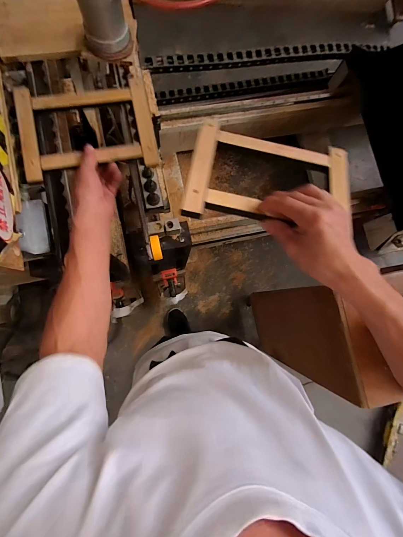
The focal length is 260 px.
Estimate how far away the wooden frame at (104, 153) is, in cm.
50.7
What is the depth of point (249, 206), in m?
0.384
